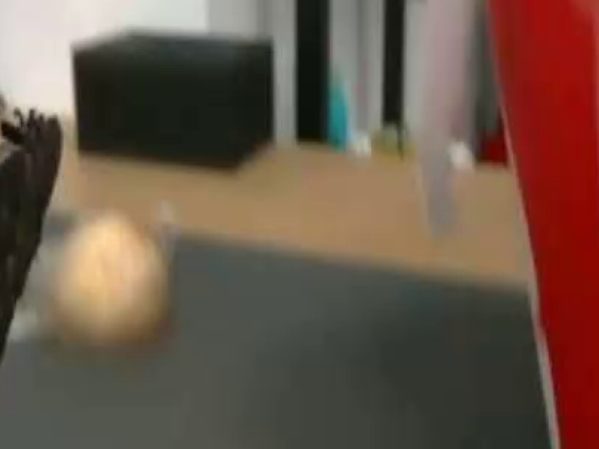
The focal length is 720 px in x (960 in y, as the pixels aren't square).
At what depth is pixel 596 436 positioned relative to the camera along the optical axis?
9.03 inches

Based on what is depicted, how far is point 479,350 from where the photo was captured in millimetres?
475

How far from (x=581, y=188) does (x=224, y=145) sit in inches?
22.60

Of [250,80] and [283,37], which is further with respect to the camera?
[283,37]

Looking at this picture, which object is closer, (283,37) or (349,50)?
(283,37)

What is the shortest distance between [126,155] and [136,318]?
364 mm

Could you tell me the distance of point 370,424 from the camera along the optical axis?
1.356ft

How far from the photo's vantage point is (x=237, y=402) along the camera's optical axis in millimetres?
431

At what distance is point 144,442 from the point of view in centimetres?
40.2

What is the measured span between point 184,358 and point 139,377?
0.102 ft

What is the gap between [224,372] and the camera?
45.4 cm

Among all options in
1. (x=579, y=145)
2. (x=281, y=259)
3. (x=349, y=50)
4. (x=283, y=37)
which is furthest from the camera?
(x=349, y=50)

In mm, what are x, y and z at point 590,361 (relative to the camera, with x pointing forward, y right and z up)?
(226, 90, -31)

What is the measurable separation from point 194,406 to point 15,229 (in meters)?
0.328

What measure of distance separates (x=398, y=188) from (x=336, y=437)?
1.129 feet

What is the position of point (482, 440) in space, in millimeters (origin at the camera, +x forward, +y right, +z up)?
(401, 100, -88)

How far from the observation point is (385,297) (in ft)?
1.744

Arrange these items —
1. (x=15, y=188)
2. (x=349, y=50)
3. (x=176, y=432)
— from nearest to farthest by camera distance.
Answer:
1. (x=15, y=188)
2. (x=176, y=432)
3. (x=349, y=50)

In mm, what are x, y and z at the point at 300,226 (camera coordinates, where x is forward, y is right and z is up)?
(642, 1, 0)

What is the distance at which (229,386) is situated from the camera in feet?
1.461

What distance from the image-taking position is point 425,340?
19.13 inches

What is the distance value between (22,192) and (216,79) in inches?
25.60

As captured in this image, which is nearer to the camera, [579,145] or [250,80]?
[579,145]
